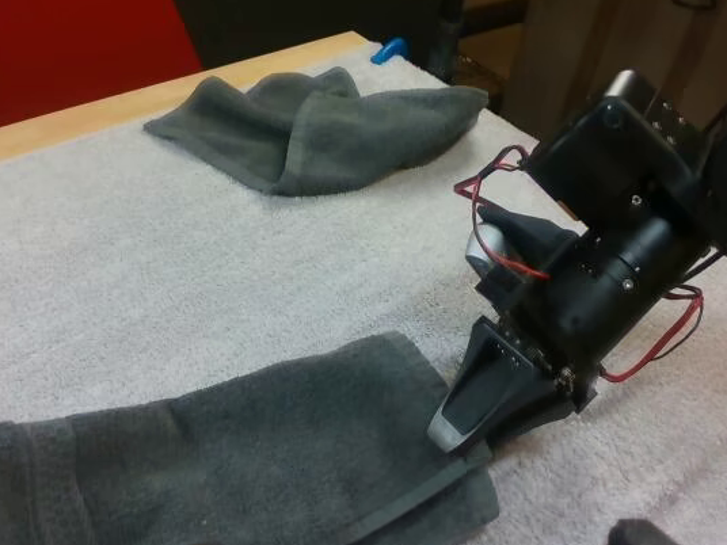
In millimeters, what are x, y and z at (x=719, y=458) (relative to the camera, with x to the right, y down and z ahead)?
(216, 113, 502)

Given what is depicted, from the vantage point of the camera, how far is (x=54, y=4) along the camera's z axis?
1066 mm

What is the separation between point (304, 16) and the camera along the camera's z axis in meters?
1.333

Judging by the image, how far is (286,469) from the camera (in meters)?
0.449

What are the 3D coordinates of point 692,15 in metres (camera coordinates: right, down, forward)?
(0.521, -0.407, 1.313)

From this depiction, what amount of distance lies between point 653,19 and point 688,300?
92.1 cm

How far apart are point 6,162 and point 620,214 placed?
0.452m

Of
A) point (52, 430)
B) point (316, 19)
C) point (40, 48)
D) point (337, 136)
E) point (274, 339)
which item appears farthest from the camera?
point (316, 19)

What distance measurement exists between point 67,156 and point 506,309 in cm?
39.1

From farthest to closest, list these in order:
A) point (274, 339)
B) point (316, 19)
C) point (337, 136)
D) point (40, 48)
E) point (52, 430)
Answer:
1. point (316, 19)
2. point (40, 48)
3. point (337, 136)
4. point (274, 339)
5. point (52, 430)

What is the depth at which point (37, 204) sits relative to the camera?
0.598 meters

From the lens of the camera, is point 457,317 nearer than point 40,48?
Yes

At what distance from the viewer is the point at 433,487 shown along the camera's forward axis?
45.1 cm

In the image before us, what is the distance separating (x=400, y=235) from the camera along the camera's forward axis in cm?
62.7

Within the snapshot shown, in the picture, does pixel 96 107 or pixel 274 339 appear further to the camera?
pixel 96 107

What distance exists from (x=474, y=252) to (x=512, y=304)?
0.068 meters

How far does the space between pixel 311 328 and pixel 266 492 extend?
0.441ft

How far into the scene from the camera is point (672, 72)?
54.63 inches

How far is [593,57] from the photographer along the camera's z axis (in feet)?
4.977

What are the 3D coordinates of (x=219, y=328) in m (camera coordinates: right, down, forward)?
(-0.093, 0.036, 0.533)

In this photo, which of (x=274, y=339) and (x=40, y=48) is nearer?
(x=274, y=339)

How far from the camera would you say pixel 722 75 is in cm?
131.1

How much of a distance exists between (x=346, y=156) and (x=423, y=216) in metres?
0.079
